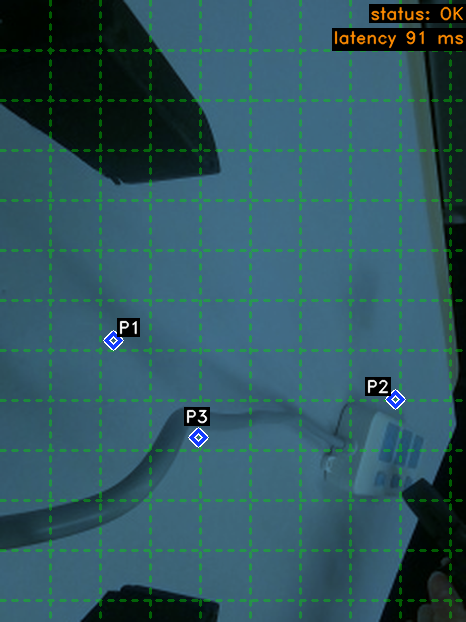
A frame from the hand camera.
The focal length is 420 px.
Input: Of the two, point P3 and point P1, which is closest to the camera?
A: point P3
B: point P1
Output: B: point P1
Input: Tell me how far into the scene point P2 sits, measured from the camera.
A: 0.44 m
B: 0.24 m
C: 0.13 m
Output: A: 0.44 m
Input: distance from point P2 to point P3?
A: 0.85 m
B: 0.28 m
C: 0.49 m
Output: B: 0.28 m
